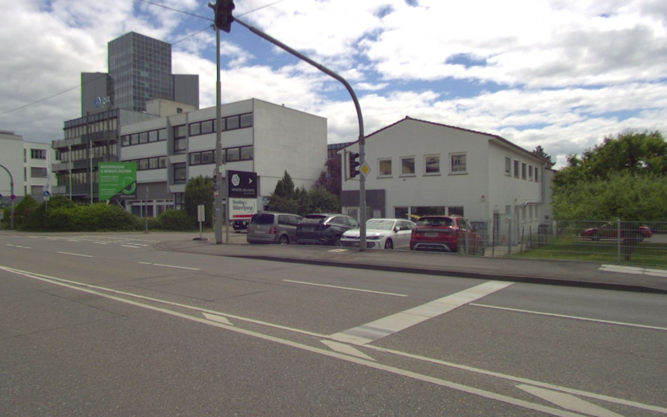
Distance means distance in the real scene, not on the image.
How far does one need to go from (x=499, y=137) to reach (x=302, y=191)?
23.5m

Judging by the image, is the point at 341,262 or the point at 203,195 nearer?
the point at 341,262

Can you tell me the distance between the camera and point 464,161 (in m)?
34.2

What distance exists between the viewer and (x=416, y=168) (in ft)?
105

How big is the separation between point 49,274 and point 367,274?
7.74 metres

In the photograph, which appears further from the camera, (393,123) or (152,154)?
(152,154)

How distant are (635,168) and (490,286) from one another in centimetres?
2050

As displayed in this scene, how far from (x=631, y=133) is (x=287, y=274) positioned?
2356cm

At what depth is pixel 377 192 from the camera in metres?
33.3

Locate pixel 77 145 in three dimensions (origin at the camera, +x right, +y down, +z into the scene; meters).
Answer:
(-39.94, -9.54, 66.22)

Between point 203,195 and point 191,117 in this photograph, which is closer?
point 203,195

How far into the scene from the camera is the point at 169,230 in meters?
35.4

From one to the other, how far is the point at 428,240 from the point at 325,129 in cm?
4612

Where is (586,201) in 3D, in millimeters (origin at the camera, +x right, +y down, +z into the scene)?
(9322, -246, 17568)

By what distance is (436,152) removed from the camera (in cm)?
3112

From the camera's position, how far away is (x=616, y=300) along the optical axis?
803cm

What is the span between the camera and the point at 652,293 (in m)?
8.75

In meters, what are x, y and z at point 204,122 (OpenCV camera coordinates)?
(-15.47, -10.06, 52.47)

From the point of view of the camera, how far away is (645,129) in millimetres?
25827

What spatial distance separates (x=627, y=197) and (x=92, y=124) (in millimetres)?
68698

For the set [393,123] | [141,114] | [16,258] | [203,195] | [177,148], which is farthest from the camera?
[141,114]

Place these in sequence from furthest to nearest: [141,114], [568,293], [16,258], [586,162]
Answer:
[141,114] > [586,162] > [16,258] > [568,293]

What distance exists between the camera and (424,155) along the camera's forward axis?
3168 cm
